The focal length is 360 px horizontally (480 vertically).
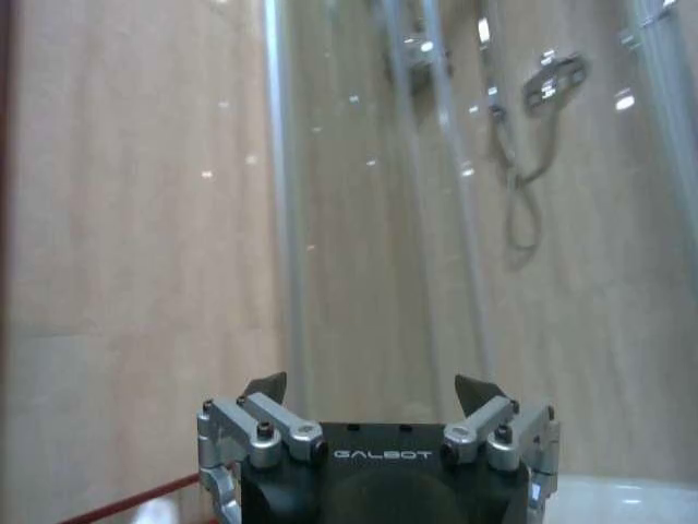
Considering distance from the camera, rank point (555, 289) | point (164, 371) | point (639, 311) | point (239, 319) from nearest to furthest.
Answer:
1. point (164, 371)
2. point (239, 319)
3. point (639, 311)
4. point (555, 289)

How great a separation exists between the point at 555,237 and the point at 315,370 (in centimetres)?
98.1

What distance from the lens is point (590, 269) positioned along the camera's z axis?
1241 millimetres

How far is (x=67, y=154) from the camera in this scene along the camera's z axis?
64.2 centimetres

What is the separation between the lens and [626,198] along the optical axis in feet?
3.922

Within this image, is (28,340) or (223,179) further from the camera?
(223,179)

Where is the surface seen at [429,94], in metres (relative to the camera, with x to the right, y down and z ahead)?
(0.349, -0.601, 1.651)

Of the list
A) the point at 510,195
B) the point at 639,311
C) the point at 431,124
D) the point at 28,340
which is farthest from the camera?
the point at 431,124

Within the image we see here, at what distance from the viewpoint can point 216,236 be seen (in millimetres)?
830

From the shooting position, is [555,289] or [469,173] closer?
[555,289]

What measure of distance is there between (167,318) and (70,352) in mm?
161

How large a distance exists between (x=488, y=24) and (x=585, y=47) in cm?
38.2

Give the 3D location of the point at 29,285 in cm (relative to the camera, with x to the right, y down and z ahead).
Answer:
(-52.1, 2.2, 57.1)

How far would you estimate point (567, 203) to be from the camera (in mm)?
1300

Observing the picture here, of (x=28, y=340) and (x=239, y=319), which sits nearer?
(x=28, y=340)

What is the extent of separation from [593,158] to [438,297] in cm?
69.1

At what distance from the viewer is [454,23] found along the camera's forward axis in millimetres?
1612

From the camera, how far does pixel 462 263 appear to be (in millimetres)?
1517

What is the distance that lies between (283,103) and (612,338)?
120.0 centimetres

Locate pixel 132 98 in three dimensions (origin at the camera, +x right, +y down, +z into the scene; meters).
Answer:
(-0.467, -0.266, 0.747)

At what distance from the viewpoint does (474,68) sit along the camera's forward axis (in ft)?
5.071

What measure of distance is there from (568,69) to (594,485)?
110.0 centimetres

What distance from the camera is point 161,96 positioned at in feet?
2.607
